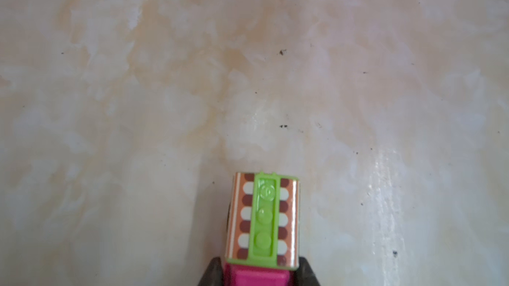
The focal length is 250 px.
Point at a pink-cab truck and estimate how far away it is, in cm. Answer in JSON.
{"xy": [261, 259], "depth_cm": 8.1}
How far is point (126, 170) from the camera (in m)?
0.123
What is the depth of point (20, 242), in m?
0.111
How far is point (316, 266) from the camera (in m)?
0.111
